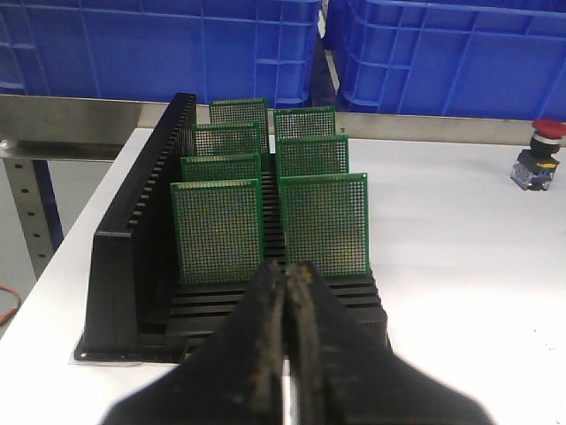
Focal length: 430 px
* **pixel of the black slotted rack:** 124,256
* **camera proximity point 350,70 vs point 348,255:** point 348,255
